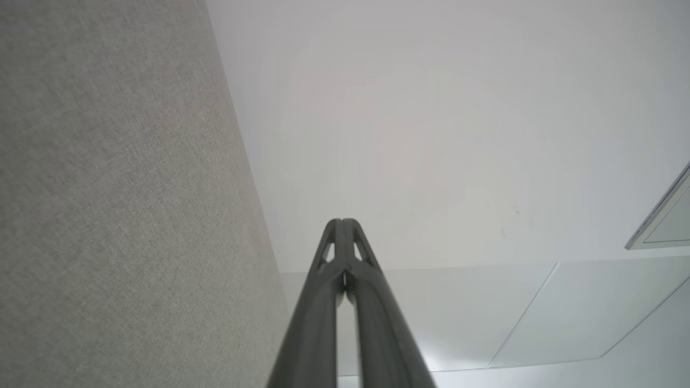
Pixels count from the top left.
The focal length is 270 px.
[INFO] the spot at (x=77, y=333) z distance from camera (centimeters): 13.5
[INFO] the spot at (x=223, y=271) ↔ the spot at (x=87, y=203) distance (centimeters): 17.4
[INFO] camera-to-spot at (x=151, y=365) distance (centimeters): 18.5
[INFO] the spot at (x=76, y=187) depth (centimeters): 13.8
